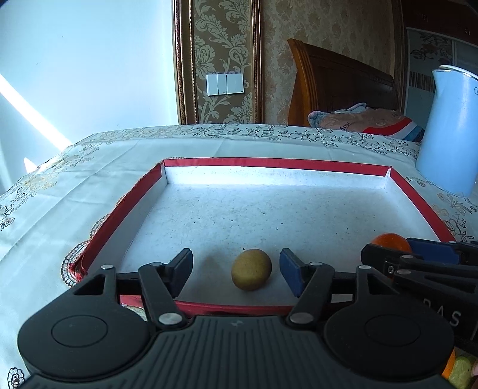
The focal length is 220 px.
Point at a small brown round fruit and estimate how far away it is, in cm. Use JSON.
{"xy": [251, 269], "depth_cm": 14.7}
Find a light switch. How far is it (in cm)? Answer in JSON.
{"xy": [221, 77], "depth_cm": 81.9}
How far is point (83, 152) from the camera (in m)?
0.454
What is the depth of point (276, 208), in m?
0.242
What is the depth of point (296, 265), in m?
0.114
